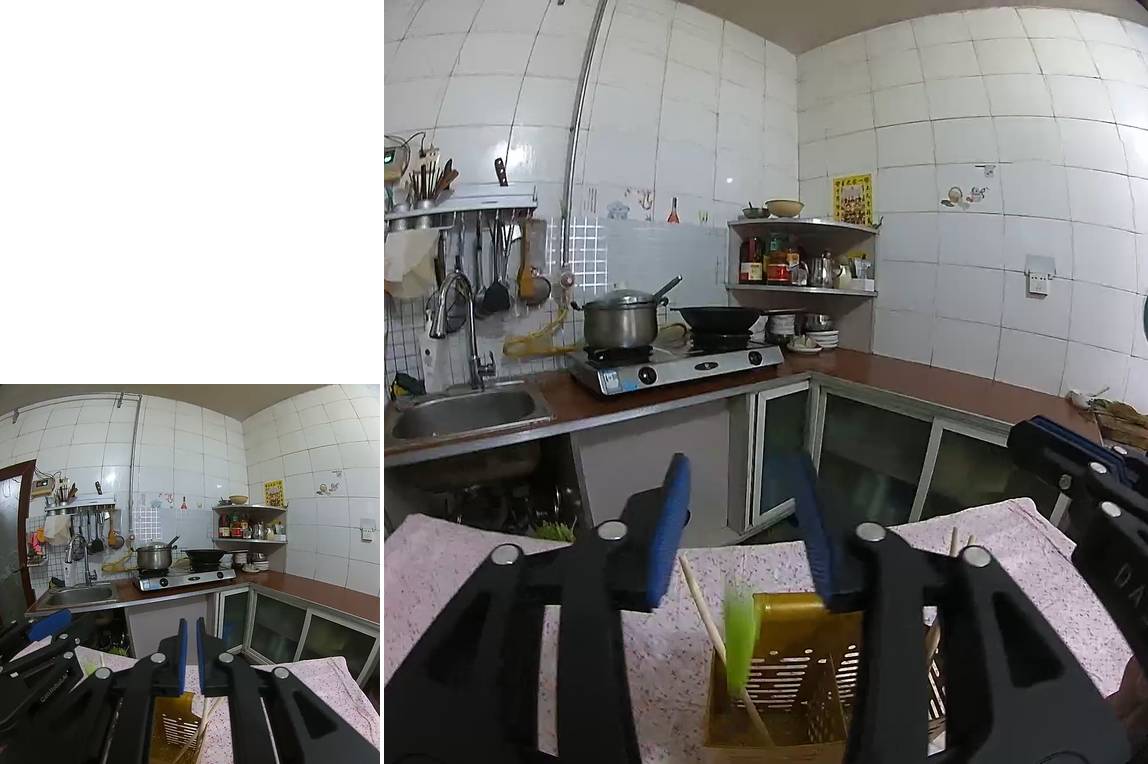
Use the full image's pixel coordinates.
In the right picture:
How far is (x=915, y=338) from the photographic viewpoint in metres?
1.64

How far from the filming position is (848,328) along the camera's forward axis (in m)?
1.90

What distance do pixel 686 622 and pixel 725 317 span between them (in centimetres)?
108.5

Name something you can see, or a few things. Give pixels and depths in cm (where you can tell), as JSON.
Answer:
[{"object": "pink floral cloth", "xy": [446, 588]}, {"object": "brown counter", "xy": [918, 376], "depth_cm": 140.0}, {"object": "holder", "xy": [799, 689]}, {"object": "blurred green utensil", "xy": [740, 641]}, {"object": "pot", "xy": [619, 324], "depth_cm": 101.3}, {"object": "stove", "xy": [681, 365], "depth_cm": 106.5}]

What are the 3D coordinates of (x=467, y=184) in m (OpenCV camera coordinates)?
(-1.037, -0.702, 0.806)

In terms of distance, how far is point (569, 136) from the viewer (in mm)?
1025

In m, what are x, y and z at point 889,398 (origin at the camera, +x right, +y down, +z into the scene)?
(0.416, 0.056, 1.171)

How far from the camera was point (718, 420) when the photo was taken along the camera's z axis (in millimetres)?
1202

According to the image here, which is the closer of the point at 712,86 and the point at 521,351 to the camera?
the point at 521,351

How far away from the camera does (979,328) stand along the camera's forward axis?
140.5 centimetres

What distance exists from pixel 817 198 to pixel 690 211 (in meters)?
0.79

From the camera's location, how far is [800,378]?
1362 mm

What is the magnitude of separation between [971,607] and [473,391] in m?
1.27

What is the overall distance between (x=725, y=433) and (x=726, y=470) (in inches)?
6.31

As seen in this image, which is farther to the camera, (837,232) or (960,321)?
(837,232)

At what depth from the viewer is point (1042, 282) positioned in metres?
1.14

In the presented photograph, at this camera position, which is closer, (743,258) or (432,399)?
(432,399)

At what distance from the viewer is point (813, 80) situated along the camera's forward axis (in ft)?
5.50
